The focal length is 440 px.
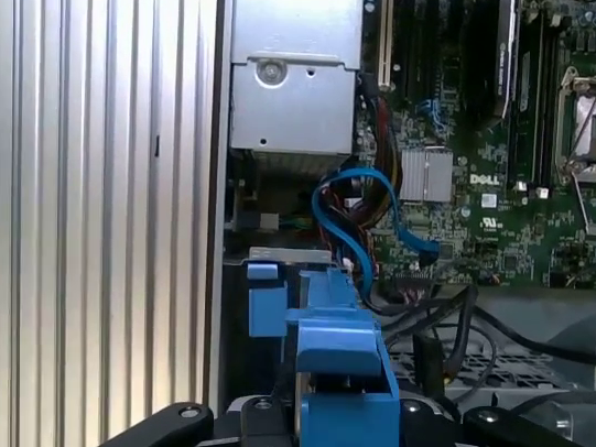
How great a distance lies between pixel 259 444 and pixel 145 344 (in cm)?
31.1

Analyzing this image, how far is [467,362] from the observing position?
1.163 ft

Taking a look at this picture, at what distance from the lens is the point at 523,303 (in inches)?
15.70

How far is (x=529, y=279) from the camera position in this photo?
1.275 feet

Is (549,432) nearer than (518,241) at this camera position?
Yes

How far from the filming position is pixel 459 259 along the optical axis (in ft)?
1.25

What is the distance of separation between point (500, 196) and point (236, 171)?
0.25m

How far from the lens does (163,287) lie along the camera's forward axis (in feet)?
1.23

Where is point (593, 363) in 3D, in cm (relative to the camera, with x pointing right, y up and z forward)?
(21.0, -10.0, 30.5)

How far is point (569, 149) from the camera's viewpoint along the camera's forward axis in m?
0.39

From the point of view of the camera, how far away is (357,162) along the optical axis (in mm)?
367

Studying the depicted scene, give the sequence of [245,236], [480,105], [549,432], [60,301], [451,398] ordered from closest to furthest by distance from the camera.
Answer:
[549,432], [245,236], [451,398], [480,105], [60,301]

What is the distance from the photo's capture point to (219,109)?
21.8cm

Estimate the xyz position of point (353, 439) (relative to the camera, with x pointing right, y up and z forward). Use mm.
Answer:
(12, -48, 95)

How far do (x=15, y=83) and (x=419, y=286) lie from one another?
38.5 centimetres

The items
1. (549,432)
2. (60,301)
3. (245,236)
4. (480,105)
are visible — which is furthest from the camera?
(60,301)

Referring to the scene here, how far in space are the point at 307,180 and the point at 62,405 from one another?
0.28 meters

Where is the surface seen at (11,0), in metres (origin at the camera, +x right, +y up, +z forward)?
(-0.241, 0.188, 0.369)

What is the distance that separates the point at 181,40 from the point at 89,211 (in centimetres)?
16.8

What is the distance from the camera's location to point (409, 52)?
37.3 cm

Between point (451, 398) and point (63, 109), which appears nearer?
point (451, 398)

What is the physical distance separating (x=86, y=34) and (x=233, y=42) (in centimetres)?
22.8
